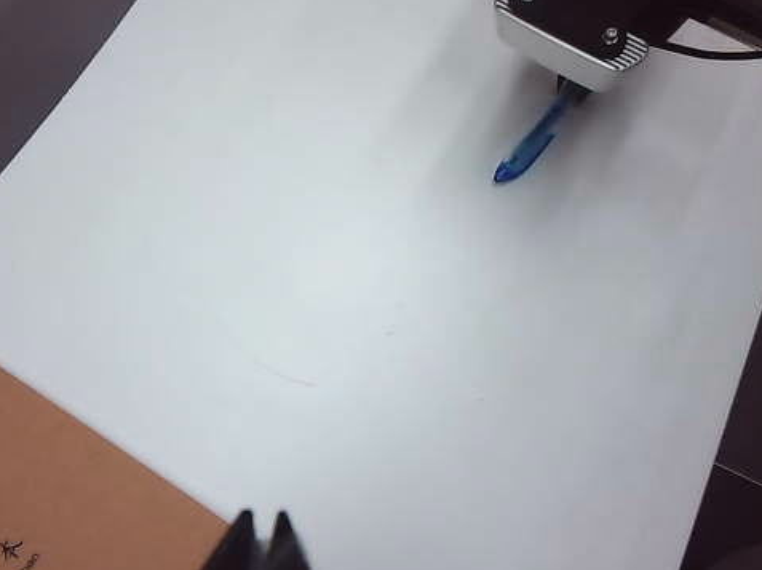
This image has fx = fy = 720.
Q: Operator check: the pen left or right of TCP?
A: right
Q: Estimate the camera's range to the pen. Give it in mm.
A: 439
